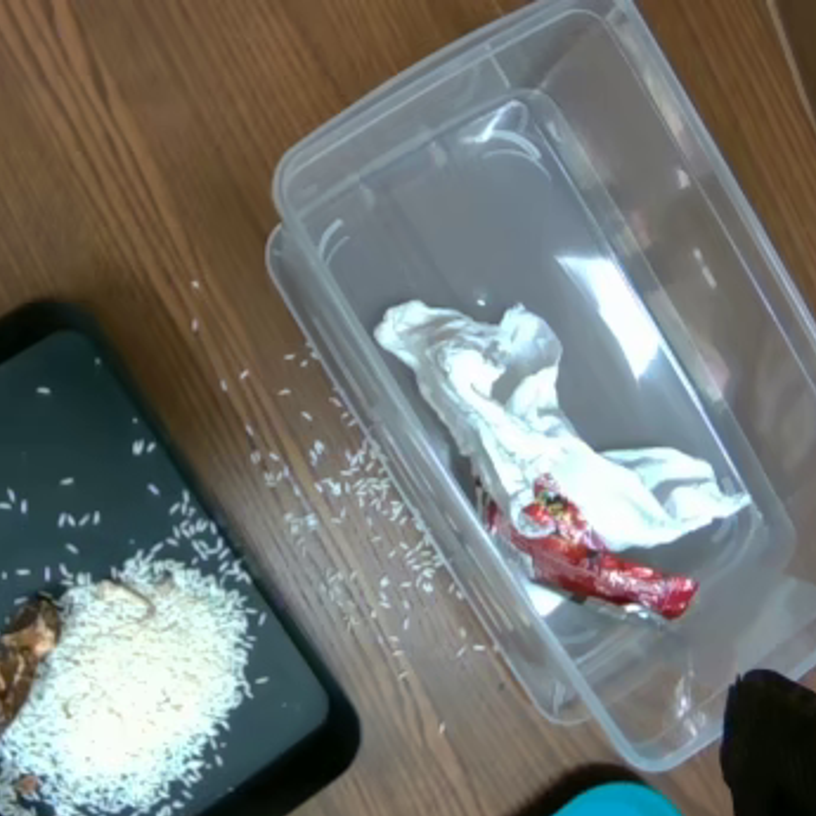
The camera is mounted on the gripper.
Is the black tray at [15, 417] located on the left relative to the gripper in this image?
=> yes
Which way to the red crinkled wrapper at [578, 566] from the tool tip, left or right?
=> right
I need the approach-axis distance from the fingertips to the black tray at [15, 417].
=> around 0.274 m
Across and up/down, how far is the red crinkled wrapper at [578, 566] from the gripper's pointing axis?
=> right 0.113 m, down 0.171 m
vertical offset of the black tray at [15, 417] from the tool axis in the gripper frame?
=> down 0.091 m
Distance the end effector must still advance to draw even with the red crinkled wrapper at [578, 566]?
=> around 0.262 m
